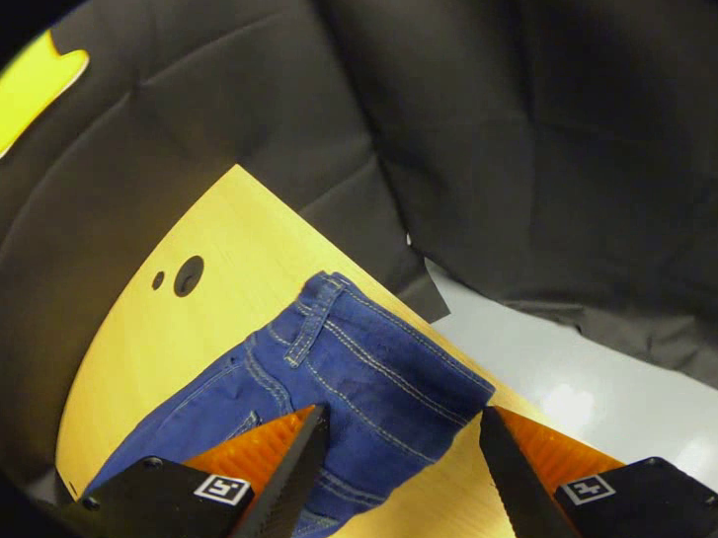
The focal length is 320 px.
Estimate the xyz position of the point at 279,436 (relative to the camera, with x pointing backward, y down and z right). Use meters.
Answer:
(-0.110, 0.077, -0.035)

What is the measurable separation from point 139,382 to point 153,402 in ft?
0.16

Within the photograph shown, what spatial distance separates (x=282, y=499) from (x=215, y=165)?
0.40 m

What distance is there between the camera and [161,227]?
1.197 feet

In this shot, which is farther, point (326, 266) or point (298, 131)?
point (298, 131)

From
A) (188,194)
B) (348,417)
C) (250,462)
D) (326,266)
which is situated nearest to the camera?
(250,462)

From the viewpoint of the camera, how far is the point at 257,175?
15.77 inches

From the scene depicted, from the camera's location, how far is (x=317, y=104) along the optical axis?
0.37 metres

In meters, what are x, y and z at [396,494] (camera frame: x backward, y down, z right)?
(-0.144, 0.153, 0.018)

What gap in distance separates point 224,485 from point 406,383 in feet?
0.41

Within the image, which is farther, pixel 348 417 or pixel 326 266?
pixel 326 266

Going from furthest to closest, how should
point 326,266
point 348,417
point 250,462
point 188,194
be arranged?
point 188,194 > point 326,266 > point 348,417 > point 250,462

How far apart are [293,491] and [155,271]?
39.8cm

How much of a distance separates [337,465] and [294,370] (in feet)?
0.25

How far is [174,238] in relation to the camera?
38.5 centimetres

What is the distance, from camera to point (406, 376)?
169 millimetres

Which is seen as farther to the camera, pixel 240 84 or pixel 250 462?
pixel 240 84

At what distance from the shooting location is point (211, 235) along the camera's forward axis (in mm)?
346

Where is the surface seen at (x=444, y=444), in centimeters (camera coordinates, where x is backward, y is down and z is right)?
(-14.7, 11.2, 4.6)

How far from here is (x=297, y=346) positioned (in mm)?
204

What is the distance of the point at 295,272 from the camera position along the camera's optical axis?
0.26 m

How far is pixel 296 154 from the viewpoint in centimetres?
41.5

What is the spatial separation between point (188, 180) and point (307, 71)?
21.2 centimetres
